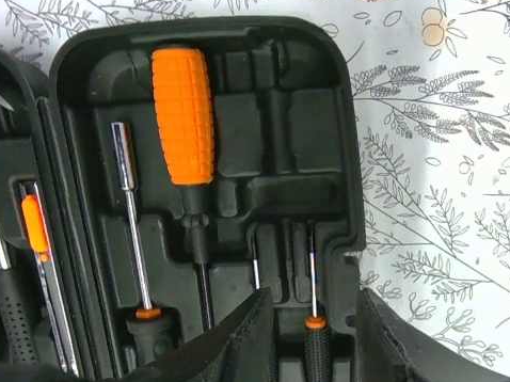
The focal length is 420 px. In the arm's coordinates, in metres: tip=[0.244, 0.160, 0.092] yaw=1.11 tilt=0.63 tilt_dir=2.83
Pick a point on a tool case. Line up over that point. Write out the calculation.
Tool case: pixel (286, 181)
Spot straight below the gripper: (328, 253)
Gap right in the picture: about -0.022 m
Gap up in the picture: about 0.034 m
Picture right, in the arm's axes = (cos(yaw), sin(yaw)) = (cos(1.11), sin(1.11)) = (0.445, 0.896)
Picture up, in the arm's axes = (-sin(yaw), cos(yaw)) = (-0.896, 0.445)
Move = gap right * picture right + gap up * picture up = -0.022 * (0.445, 0.896) + 0.034 * (-0.896, 0.445) = (-0.040, -0.005) m
New position = tip + move = (0.244, 0.160) + (-0.040, -0.005) = (0.204, 0.155) m
Distance to move = sqrt((-0.040)^2 + (-0.005)^2) = 0.040 m
Already lined up (within 0.02 m)? 0.040 >= 0.02, so no
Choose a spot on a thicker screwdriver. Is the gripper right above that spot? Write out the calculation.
Thicker screwdriver: pixel (181, 96)
Spot straight below the gripper: (328, 253)
Gap right in the picture: about -0.067 m
Gap up in the picture: about 0.075 m
Picture right, in the arm's axes = (cos(yaw), sin(yaw)) = (cos(1.11), sin(1.11)) = (0.445, 0.896)
Picture up, in the arm's axes = (-sin(yaw), cos(yaw)) = (-0.896, 0.445)
Move = gap right * picture right + gap up * picture up = -0.067 * (0.445, 0.896) + 0.075 * (-0.896, 0.445) = (-0.097, -0.027) m
New position = tip + move = (0.244, 0.160) + (-0.097, -0.027) = (0.147, 0.133) m
Distance to move = sqrt((-0.097)^2 + (-0.027)^2) = 0.101 m
Lined up (within 0.02 m)? 0.101 >= 0.02, so no
